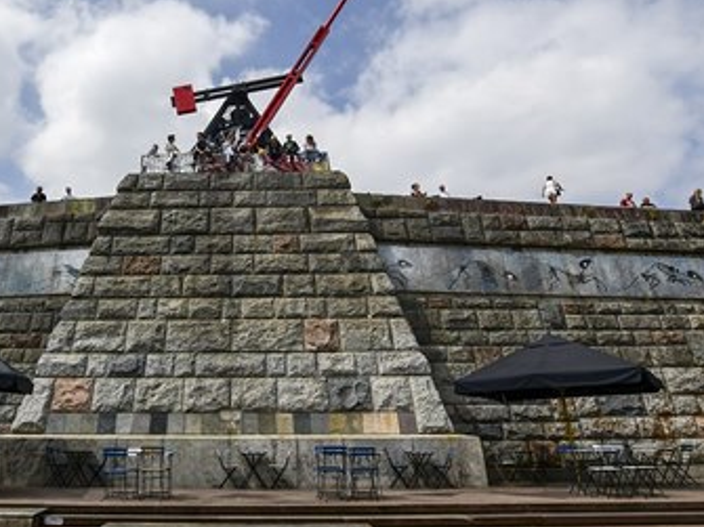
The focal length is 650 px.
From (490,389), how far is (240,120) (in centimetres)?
1645

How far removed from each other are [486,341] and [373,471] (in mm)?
5811

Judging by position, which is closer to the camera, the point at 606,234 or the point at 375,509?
the point at 375,509

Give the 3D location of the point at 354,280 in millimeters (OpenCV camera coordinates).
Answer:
(-10, 312, 12647)

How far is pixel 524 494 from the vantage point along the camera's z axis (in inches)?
375

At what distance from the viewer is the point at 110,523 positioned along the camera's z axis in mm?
6615

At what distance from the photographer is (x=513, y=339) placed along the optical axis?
14.1 m

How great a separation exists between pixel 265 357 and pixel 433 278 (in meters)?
4.66

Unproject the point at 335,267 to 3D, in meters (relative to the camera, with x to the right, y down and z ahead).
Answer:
(-0.37, 0.07, 12.79)

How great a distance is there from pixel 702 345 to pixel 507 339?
4098 millimetres

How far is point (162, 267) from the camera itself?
40.2 feet

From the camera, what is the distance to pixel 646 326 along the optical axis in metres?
15.0

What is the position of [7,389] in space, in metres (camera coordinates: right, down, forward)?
(-4.49, 1.67, 7.92)

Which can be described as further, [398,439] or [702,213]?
[702,213]

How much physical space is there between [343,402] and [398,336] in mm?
1638

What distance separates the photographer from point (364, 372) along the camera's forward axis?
11452 mm

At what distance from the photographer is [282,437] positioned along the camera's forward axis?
10.2 metres

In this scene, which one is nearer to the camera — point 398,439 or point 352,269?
point 398,439

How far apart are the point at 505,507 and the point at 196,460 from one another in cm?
449

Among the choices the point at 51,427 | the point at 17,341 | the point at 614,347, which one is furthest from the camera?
the point at 614,347

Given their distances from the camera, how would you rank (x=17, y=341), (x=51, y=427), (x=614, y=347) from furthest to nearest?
(x=614, y=347), (x=17, y=341), (x=51, y=427)

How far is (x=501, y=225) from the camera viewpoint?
1545 centimetres

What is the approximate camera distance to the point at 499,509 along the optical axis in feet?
25.8
